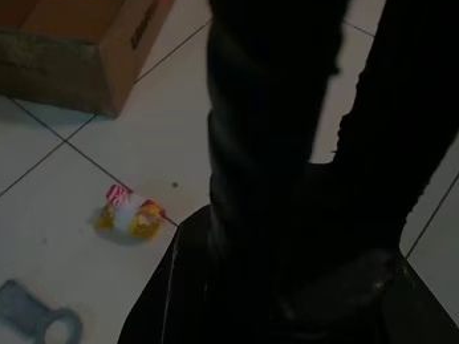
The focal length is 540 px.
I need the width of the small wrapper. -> about 2.4 in
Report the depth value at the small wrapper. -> about 31.2 in
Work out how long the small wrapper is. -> about 3.5 in
